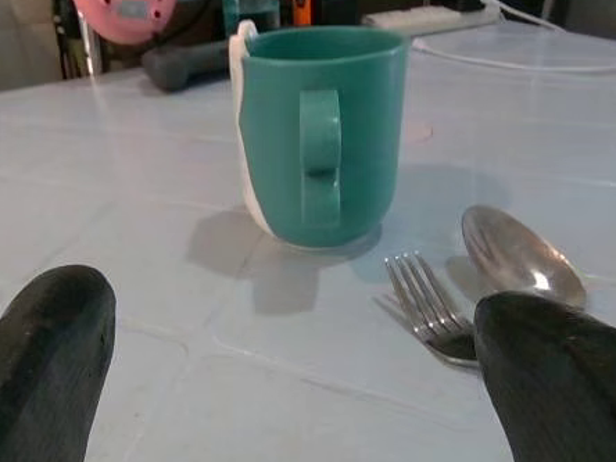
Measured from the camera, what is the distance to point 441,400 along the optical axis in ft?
0.62

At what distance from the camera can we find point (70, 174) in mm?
379

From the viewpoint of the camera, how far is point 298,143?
0.23 metres

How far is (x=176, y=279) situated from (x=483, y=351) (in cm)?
18.3

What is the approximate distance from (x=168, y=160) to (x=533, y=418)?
0.34 m

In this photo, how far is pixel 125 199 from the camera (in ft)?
1.11

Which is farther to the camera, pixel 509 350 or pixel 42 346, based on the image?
pixel 509 350

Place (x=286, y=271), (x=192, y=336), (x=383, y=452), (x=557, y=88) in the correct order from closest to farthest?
1. (x=383, y=452)
2. (x=192, y=336)
3. (x=286, y=271)
4. (x=557, y=88)

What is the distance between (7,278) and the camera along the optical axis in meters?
0.27

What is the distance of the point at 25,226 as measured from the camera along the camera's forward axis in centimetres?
31.3

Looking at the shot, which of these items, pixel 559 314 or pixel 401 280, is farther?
pixel 401 280

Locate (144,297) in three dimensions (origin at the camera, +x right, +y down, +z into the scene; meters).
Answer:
(-0.074, 0.030, 0.247)

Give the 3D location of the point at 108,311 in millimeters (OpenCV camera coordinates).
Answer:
(-35, 14, 95)

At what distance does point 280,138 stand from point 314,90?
2.3 centimetres

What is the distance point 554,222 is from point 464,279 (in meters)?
0.08

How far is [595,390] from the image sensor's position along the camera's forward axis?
0.227ft

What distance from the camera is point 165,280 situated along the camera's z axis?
0.846 feet

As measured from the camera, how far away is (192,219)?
31.0 centimetres

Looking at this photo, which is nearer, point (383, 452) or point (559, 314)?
point (559, 314)

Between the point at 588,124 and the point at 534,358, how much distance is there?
1.279 feet

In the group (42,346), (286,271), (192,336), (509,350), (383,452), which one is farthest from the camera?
(286,271)

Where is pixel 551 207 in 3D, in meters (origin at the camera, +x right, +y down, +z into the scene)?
(0.128, -0.012, 0.310)
